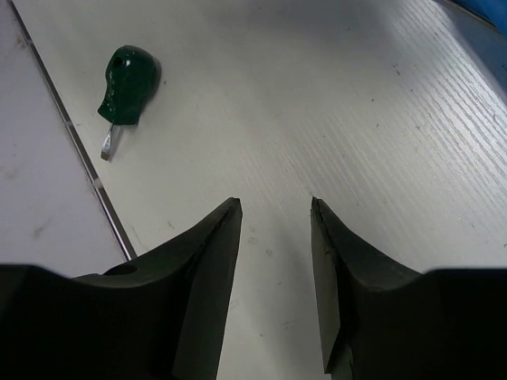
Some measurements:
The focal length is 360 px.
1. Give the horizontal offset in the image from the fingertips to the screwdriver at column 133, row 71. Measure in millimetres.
Left by 110 mm
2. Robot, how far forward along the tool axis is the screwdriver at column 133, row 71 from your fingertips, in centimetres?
Around 13.8 cm
